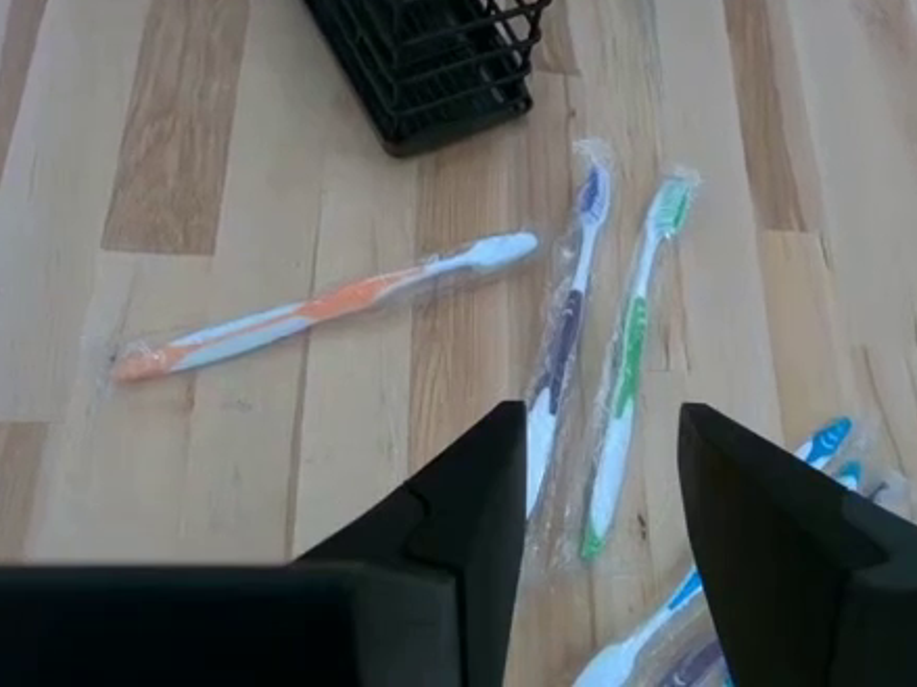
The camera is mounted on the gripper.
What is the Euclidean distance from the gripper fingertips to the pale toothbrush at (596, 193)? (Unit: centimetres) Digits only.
23.7
